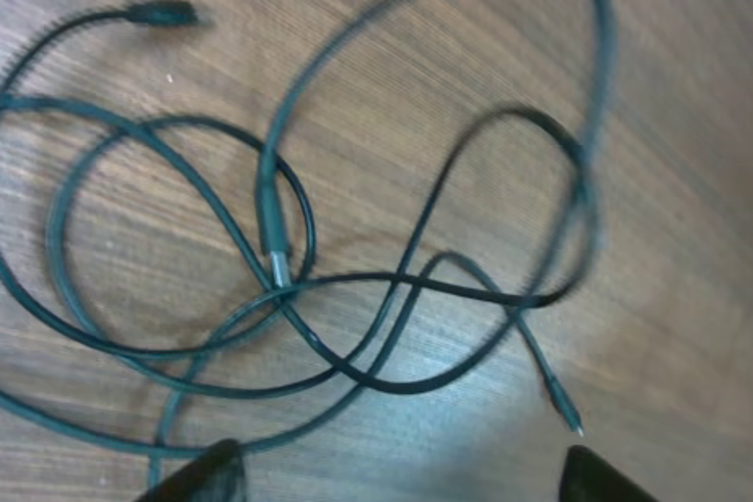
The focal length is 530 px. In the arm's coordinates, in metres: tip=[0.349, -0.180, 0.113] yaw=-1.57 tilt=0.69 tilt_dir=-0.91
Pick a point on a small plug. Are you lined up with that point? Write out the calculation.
Small plug: at (157, 18)
Going straight down, the gripper lands at: (226, 355)
Offset right in the picture ~ -0.023 m
Offset up in the picture ~ 0.119 m
Picture right, in the arm's axes = (cos(yaw), sin(yaw)) = (cos(-1.57), sin(-1.57)) = (0.001, -1.000)
Picture up, in the arm's axes = (-sin(yaw), cos(yaw)) = (1.000, 0.001)
Move = offset right * picture right + offset up * picture up = -0.023 * (0.001, -1.000) + 0.119 * (1.000, 0.001) = (0.119, 0.023) m
New position = tip + move = (0.349, -0.180) + (0.119, 0.023) = (0.468, -0.157) m
Distance to move = sqrt(0.119**2 + 0.023**2) = 0.121 m
Lined up (within 0.02 m)? 0.121 >= 0.02, so no
